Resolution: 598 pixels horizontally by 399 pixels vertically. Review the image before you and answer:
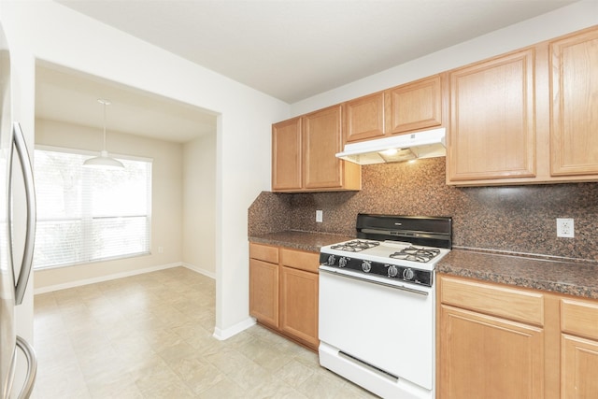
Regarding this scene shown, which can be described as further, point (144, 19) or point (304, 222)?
point (304, 222)

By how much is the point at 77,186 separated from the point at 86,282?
1.53 meters

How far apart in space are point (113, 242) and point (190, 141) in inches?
88.7

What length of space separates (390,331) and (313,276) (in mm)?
709

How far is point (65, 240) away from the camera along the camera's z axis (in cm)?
384

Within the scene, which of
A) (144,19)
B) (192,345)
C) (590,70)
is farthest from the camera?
(192,345)

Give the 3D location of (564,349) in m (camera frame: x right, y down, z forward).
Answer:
(1.24, 0.70, 1.17)

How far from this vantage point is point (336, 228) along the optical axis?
2.71 metres

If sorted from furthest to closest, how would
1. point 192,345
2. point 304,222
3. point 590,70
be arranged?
point 304,222 > point 192,345 > point 590,70

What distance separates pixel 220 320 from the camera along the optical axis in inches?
95.5

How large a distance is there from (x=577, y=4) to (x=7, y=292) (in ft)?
10.2

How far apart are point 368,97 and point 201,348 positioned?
264 cm

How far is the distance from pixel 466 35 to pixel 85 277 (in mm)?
5647

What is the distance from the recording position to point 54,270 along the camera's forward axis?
12.1 feet

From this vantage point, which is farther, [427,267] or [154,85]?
[154,85]

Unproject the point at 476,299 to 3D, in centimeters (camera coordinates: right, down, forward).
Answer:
(97, 55, 138)

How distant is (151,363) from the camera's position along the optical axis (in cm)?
203

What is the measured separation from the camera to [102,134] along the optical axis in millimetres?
4117

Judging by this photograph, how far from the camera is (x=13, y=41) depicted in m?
1.38

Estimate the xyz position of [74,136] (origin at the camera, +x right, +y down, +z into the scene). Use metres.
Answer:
(-3.46, -0.96, 3.85)

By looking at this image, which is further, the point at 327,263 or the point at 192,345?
the point at 192,345

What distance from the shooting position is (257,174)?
9.06ft

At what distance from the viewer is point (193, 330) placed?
8.42ft
